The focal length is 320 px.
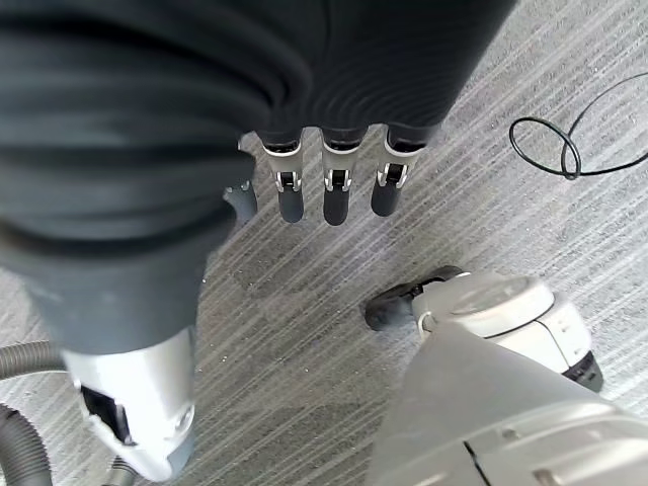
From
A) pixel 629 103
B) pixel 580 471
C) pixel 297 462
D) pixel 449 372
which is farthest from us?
pixel 297 462

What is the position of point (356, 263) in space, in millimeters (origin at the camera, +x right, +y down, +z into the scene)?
(87, 7, 574)

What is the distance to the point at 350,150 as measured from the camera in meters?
0.150

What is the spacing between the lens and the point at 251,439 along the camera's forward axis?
2.145ft

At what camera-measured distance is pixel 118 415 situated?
2.41 inches

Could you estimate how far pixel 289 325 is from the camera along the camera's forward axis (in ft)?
2.021

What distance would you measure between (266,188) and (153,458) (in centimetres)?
57.0

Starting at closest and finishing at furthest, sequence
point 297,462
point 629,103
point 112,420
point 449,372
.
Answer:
1. point 112,420
2. point 449,372
3. point 629,103
4. point 297,462

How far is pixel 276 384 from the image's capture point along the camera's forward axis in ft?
2.069

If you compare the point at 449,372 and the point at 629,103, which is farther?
the point at 629,103

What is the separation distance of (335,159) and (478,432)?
146 mm

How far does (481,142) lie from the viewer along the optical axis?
0.511 meters

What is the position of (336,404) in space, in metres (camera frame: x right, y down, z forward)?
(0.052, 0.272, 0.602)

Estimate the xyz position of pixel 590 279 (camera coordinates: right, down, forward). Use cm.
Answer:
(43.0, 3.0, 48.8)

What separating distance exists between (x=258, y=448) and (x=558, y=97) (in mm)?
805

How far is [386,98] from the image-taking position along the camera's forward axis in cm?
7.9

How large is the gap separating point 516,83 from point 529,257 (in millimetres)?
270

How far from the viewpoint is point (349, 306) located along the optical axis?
0.583 meters

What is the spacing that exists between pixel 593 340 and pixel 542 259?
14.6 centimetres

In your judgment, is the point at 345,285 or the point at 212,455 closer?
the point at 345,285

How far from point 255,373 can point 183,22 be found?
660mm

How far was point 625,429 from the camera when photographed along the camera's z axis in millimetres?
125

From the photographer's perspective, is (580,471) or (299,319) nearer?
(580,471)
